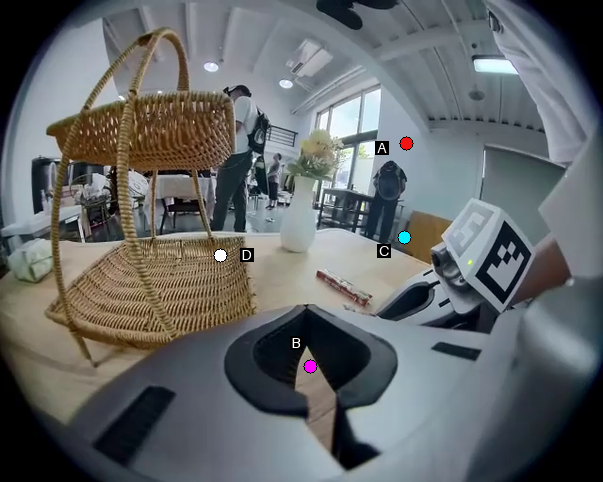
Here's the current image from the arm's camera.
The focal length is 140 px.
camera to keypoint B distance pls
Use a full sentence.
The estimated depth of keypoint B from the camera is 0.12 metres.
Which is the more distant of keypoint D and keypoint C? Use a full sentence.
Of the pair keypoint D and keypoint C, the one farther out is keypoint C.
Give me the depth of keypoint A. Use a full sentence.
The image puts keypoint A at a depth of 2.33 metres.
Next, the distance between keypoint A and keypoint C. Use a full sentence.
Taking depth into account, keypoint A and keypoint C are 2.07 metres apart.
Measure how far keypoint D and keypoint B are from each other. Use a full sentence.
In the real scene, keypoint D and keypoint B are separated by 0.23 metres, point to point.
